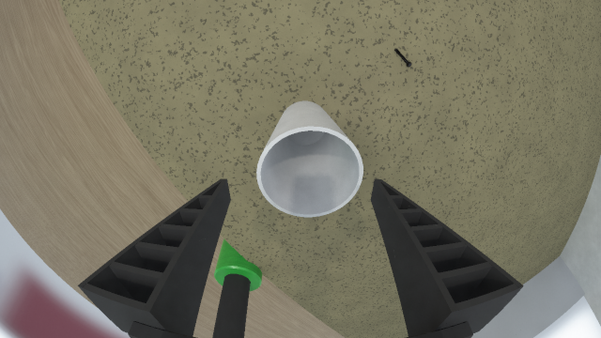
The fingertips lie closer to one of the bolt and the cup: the cup.
The fingertips lie closer to one of the spot at (x=262, y=246) and the spot at (x=170, y=49): the spot at (x=170, y=49).
In the gripper's forward direction, the gap from the tips to the spot at (x=208, y=158) measures 15.4 centimeters.
The side offset from the fingertips to the spot at (x=208, y=158) works out to 11.8 centimeters to the left.
